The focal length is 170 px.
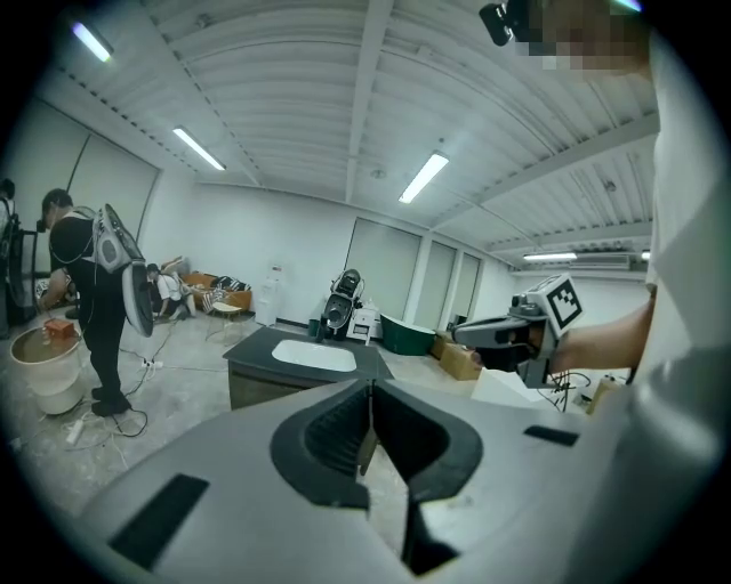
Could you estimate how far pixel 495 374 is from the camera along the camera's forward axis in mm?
1509

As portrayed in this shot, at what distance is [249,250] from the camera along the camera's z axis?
10.198ft

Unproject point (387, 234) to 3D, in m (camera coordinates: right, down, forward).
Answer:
(0.422, -1.271, 3.614)

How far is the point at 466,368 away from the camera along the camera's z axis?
2430 millimetres

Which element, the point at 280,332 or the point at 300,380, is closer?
the point at 300,380

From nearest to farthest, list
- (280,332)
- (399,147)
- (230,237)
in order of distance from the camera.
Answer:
(280,332), (399,147), (230,237)

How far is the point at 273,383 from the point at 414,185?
237.8 cm

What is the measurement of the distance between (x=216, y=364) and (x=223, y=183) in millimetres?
3754

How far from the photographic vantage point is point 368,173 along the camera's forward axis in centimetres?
239.2

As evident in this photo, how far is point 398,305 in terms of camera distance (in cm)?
384.5

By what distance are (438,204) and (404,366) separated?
2914mm

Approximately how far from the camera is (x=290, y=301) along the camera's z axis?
11.039 ft

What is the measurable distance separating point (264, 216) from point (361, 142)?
2498mm

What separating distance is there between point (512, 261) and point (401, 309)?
341.3cm

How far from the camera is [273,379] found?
64.8 cm

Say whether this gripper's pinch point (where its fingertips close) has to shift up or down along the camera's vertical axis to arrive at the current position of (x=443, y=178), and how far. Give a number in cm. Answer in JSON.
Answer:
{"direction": "up", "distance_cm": 167.3}

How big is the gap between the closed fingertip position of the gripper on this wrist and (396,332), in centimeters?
313.1

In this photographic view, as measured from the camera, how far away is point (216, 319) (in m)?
2.441

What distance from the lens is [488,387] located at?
1.505 m

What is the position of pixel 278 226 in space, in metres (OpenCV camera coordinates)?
(-1.846, -1.363, 3.166)

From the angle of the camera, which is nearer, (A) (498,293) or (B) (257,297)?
(B) (257,297)

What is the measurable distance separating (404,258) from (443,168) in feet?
6.836

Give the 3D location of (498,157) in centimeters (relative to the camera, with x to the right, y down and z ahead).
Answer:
(143.9, -149.7, 133.5)

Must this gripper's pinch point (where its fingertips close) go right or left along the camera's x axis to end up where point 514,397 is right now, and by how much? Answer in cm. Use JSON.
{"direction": "right", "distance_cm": 133.2}

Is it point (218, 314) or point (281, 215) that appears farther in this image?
point (281, 215)

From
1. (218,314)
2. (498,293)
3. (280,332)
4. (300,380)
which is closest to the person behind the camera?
(300,380)

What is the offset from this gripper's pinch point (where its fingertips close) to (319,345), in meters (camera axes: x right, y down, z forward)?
(-0.319, 0.279, 0.934)
